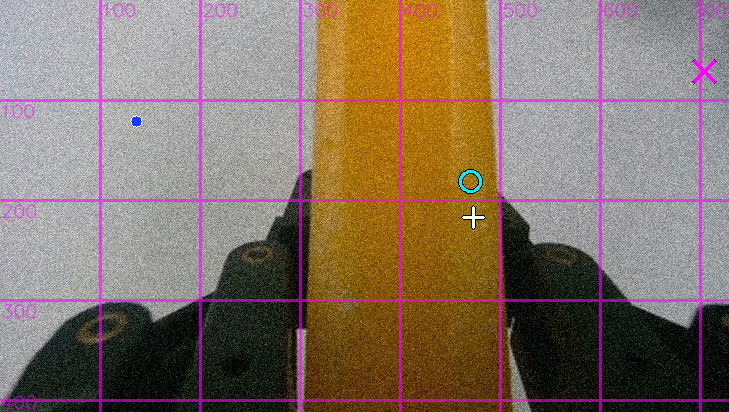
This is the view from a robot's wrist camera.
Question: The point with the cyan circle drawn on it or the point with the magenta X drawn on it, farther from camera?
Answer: The point with the magenta X drawn on it, I'd say.

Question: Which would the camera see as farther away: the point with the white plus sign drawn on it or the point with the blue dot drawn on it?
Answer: The point with the blue dot drawn on it, I'd say.

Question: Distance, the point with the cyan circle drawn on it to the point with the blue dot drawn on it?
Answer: The distance is about 16.4cm.

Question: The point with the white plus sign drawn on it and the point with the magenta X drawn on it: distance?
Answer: Just about 20.0cm.

